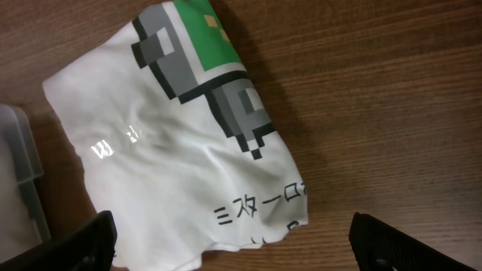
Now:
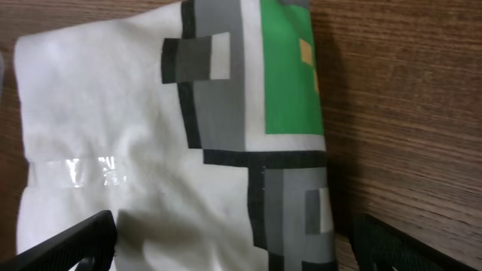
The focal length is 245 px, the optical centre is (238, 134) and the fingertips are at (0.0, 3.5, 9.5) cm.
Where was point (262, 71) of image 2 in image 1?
[189, 39]
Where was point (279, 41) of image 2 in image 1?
[192, 20]
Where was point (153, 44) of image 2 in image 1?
[126, 50]
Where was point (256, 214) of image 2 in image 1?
[219, 117]
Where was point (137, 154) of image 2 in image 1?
[143, 115]
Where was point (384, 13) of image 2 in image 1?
out of view
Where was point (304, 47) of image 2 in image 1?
[208, 18]
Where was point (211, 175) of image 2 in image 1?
[188, 109]
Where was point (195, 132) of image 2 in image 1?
[169, 89]
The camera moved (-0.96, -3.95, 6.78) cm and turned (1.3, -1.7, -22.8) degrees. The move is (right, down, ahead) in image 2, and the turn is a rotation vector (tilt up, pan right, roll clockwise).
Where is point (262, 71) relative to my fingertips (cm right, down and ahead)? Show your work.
In image 1: (189, 39)
Lens distortion: small
Without the rotation = (189, 39) rotated by (-1.3, 1.7, 22.8) degrees = (236, 36)
Shift in y = 36 - 71 = -35 px
Pixels from centre = 36 - 134 = -98 px
Depth = (focal length * move down - pixels from centre * move ahead) / shift = (245 * (-3.95) - (-98) * 6.78) / (-35) = (-967.75 - (-664.44)) / (-35) = -303.31 / (-35) = 8.7 cm
Right of the camera = (x - centre x) * depth / focal length = (262 - 238) * 8.7 / 245 = 0.9 cm
Down from the camera = (y - centre y) * depth / focal length = (71 - 134) * 8.7 / 245 = -2.2 cm
Offset = (right, down, depth) - fingertips = (0.9, -2.2, 8.7) - (0.0, 3.5, 9.5) = (0.9, -5.7, -0.8) cm
Between the fingers? no
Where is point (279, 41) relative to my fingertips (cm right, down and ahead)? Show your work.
In image 1: (192, 20)
Lens distortion: small
Without the rotation = (192, 20) rotated by (-1.3, 1.7, 22.8) degrees = (246, 19)
Shift in x = 246 - 279 = -33 px
Pixels from centre = 246 - 238 = 8 px
Depth = (focal length * move right - pixels from centre * move ahead) / shift = (245 * (-0.96) - 8 * 6.78) / (-33) = (-235.2 - 54.24) / (-33) = -289.44 / (-33) = 8.8 cm
Right of the camera = (x - centre x) * depth / focal length = (279 - 238) * 8.8 / 245 = 1.5 cm
Down from the camera = (y - centre y) * depth / focal length = (41 - 134) * 8.8 / 245 = -3.3 cm
Offset = (right, down, depth) - fingertips = (1.5, -3.3, 8.8) - (0.0, 3.5, 9.5) = (1.5, -6.8, -0.7) cm
Between the fingers? no
